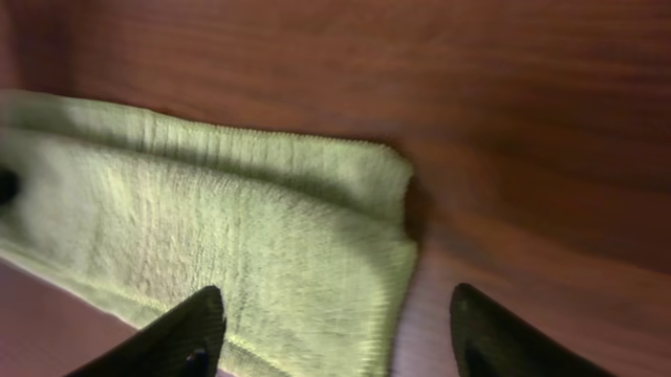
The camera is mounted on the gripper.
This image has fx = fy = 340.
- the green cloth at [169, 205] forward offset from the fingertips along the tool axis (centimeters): 9.3
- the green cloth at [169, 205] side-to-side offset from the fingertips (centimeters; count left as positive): +9.0
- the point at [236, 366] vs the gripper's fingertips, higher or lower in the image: lower
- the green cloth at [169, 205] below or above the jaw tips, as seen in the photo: above
